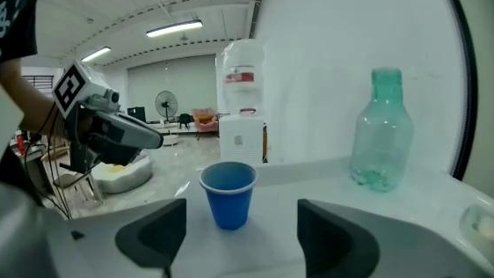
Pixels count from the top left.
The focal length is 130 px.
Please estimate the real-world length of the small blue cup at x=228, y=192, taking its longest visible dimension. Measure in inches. 3.7 inches
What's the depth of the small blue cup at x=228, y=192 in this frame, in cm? 13.5 centimetres
